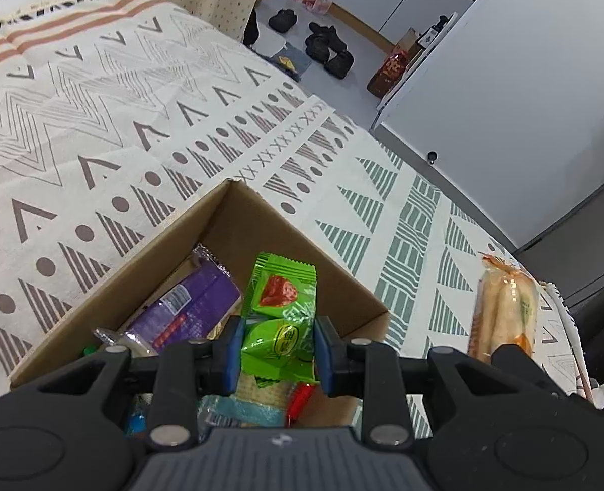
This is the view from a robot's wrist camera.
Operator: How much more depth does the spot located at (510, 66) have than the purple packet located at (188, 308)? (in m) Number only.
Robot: 0.896
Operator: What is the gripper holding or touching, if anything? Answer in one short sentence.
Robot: The gripper is holding a small green packet between its fingers.
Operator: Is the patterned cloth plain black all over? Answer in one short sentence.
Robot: No, it is a pale cloth with printed shapes and lines.
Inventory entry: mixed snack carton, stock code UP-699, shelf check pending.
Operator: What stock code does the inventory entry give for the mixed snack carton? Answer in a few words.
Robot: UP-699
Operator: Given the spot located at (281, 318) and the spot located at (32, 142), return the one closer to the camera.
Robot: spot located at (281, 318)
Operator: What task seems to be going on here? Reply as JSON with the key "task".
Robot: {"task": "moving a packet into or out of a cardboard box"}
